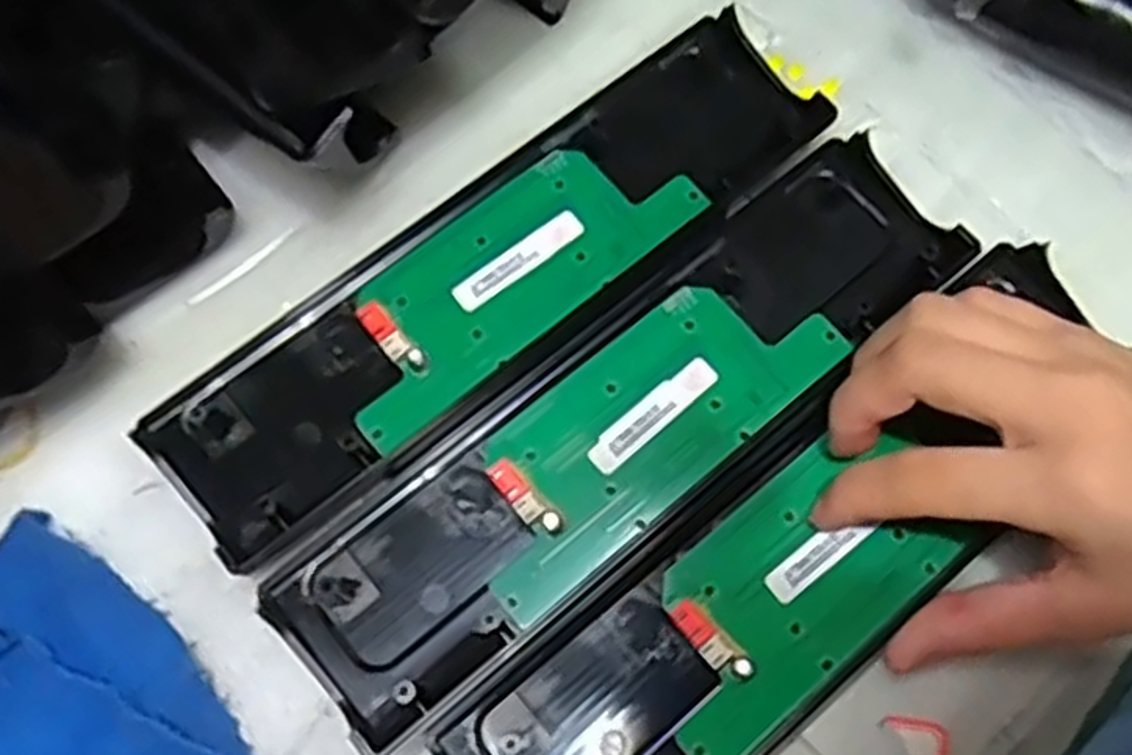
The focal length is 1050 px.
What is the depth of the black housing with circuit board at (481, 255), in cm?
35.3
